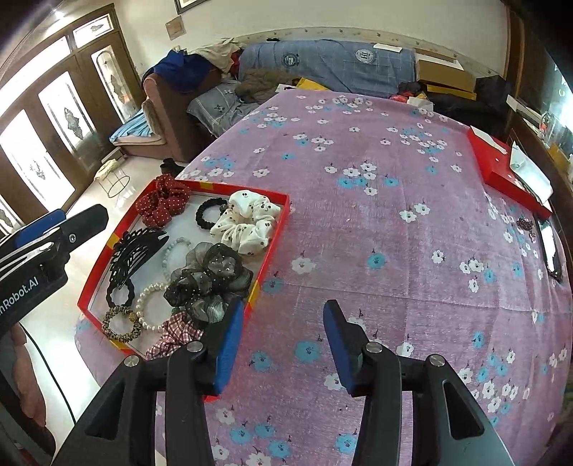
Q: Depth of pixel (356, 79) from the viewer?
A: 111.8 centimeters
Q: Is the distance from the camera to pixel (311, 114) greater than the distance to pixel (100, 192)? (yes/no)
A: no
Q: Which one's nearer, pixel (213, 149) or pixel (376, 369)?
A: pixel (376, 369)
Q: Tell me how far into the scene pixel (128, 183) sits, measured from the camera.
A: 189.3 centimeters
